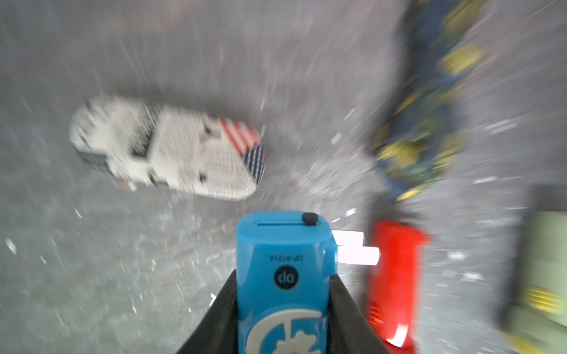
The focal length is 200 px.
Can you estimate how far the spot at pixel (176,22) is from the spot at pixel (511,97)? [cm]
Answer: It comes to 33.6 centimeters.
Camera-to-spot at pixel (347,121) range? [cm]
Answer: Depth: 19.2 centimeters.
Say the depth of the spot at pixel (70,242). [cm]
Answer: 19.2 centimeters from the camera.
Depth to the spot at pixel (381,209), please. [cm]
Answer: Close to 19.0 centimeters.
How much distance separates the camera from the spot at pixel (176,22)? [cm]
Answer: The camera is 19.6 centimeters from the spot at pixel (176,22).
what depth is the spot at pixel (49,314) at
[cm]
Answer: The spot at pixel (49,314) sits about 19.1 centimeters away.
